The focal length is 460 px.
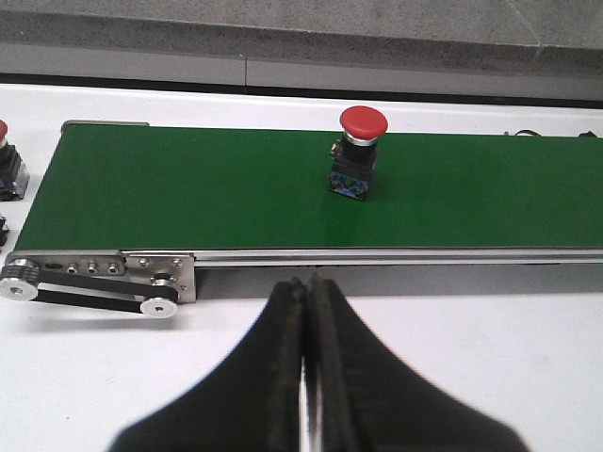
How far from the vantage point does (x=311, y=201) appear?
0.396 meters

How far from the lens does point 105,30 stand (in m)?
0.537

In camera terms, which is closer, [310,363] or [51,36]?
[310,363]

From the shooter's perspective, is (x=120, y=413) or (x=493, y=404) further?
(x=493, y=404)

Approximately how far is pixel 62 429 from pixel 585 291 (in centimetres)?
46.0

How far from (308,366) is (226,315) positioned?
297mm

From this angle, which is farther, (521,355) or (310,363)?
(521,355)

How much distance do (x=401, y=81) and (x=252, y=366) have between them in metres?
0.593

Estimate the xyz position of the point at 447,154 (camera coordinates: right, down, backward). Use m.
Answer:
(0.142, -0.049, -0.455)

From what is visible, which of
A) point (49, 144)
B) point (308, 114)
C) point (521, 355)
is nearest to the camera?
point (521, 355)

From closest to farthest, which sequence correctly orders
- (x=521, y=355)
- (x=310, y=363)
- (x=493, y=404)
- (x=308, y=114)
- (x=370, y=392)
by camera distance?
(x=370, y=392) < (x=310, y=363) < (x=493, y=404) < (x=521, y=355) < (x=308, y=114)

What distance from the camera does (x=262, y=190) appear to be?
400 millimetres

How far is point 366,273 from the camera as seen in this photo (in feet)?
1.436

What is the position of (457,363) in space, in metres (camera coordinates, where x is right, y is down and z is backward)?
(0.128, 0.131, -0.384)

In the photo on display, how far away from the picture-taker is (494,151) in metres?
0.466

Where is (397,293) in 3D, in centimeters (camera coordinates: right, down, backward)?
(8.7, 8.1, -42.6)

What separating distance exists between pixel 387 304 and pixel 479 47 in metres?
0.356

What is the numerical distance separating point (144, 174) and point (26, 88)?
0.293 meters

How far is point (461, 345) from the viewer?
39.5 cm

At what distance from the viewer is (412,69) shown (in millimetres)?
603

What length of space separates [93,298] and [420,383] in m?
0.331

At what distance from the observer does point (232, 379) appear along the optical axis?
7.2 centimetres

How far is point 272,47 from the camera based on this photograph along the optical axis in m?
0.565
